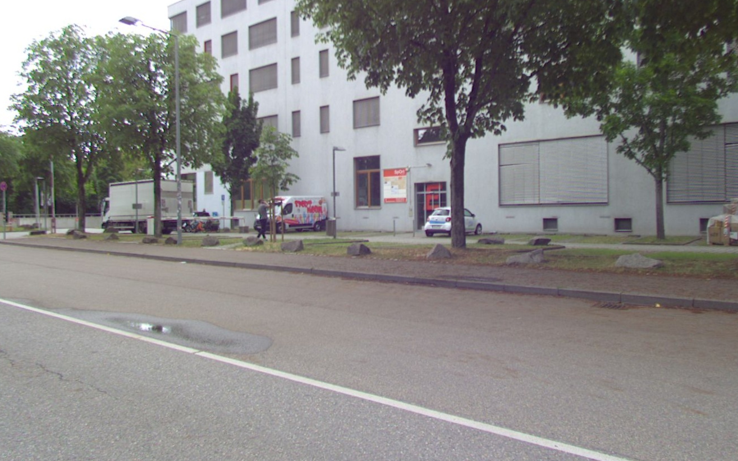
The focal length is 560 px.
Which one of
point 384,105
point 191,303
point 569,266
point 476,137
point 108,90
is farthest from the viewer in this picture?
point 384,105

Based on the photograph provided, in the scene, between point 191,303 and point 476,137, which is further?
point 476,137

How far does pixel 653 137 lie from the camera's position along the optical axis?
2157cm

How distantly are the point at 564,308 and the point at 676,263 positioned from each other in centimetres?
480

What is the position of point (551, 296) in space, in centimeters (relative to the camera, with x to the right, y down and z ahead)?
(308, 109, 961)

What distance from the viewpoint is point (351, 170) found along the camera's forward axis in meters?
38.2

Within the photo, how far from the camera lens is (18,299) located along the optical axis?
10.2 m

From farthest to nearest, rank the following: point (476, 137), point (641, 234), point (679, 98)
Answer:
point (641, 234) > point (679, 98) > point (476, 137)

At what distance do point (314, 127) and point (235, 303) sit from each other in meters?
32.0

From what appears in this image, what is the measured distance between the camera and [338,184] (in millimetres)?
39028

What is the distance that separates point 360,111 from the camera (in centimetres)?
3772

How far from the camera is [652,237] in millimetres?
25354

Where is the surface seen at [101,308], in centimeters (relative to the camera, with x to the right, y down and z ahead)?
(-437, 124, 908)

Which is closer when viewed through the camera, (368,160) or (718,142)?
(718,142)

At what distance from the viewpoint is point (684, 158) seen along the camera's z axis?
25921 millimetres

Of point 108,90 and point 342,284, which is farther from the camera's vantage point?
point 108,90

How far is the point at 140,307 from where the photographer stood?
916 centimetres

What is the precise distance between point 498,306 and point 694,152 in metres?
21.6

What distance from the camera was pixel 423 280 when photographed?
11.5 meters

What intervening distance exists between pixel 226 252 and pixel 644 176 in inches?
781

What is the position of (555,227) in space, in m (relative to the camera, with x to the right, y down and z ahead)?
(9.88, -0.15, 29.98)

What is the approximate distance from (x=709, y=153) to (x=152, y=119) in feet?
81.5

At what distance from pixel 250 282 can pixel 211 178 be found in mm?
38068
